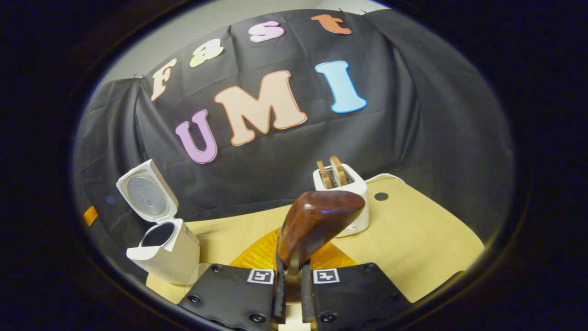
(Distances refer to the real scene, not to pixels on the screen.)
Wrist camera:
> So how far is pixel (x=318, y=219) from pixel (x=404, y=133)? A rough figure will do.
80 cm
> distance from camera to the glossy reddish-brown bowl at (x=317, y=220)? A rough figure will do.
6 cm
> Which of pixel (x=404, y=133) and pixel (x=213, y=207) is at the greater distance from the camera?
pixel (x=213, y=207)
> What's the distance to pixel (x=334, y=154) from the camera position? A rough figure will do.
69 cm
